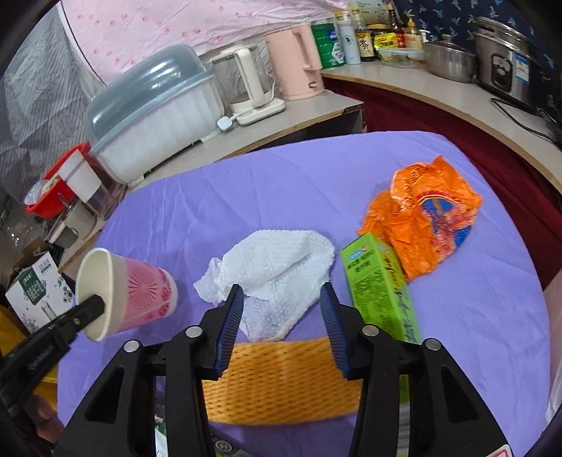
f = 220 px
Prompt: Is the green printed cardboard box at <376, 285> nearer the camera than the crinkled orange foil wrapper at <429, 225> is?
1. No 2. Yes
Response: 2.

Prompt: Camera distance of the surface at <161, 133>?
1. 21.2 cm 2. 192.2 cm 3. 92.2 cm 4. 44.3 cm
Response: 4.

Prompt: What's the straight distance from the green printed cardboard box at <376, 285> over to the crumpled white paper towel at <278, 267>?
1. 8.0 cm 2. 22.6 cm 3. 13.5 cm 4. 4.8 cm
Response: 1.

Prompt: The crumpled white paper towel at <278, 267> and the surface at <378, 70>: which is further from the camera?
1. the surface at <378, 70> 2. the crumpled white paper towel at <278, 267>
Response: 1.

Prompt: For the log: distance between the surface at <161, 133> and the crinkled orange foil wrapper at <429, 225>?
1. 87.6 cm 2. 57.4 cm
Response: 2.

Prompt: Say the depth of the surface at <320, 282>.
1. 16.4 cm 2. 8.6 cm 3. 31.3 cm
Response: 1.

